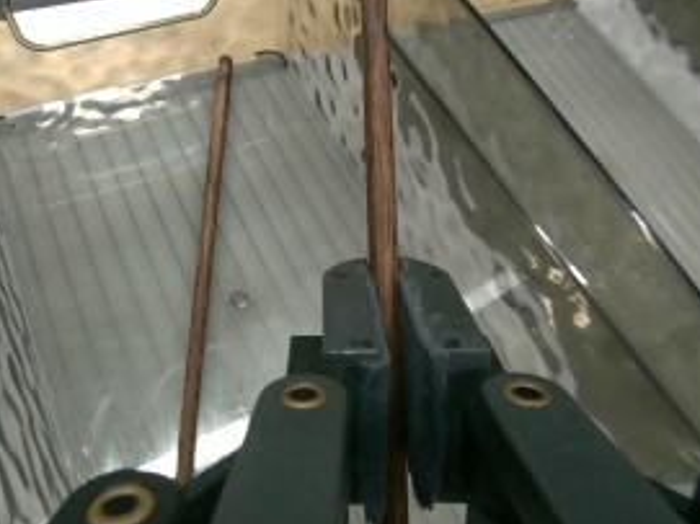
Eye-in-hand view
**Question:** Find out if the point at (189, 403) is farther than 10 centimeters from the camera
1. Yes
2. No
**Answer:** 1

